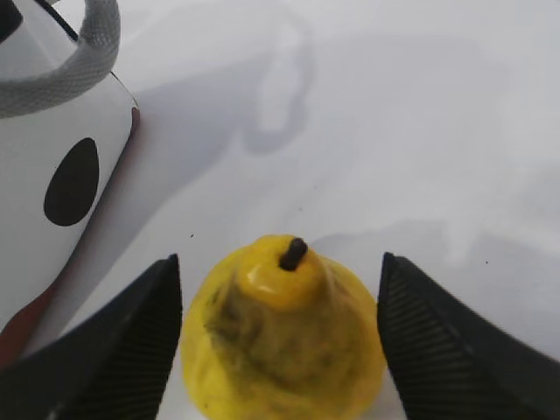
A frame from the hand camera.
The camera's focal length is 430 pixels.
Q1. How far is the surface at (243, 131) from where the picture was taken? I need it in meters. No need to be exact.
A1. The surface at (243, 131) sits 0.30 meters from the camera.

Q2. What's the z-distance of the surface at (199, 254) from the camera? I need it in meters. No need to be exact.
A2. From the viewpoint of this photo, the surface at (199, 254) is 0.23 meters away.

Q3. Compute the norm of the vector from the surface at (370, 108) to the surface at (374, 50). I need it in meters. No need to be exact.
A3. The distance of the surface at (370, 108) from the surface at (374, 50) is about 0.07 meters.

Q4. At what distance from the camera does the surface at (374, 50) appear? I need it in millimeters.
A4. The surface at (374, 50) lies at roughly 325 millimeters from the camera.

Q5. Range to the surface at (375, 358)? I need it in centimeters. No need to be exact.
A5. Seen from the camera, the surface at (375, 358) lies at a depth of 13 centimeters.

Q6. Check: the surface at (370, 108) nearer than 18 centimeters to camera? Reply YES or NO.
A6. NO

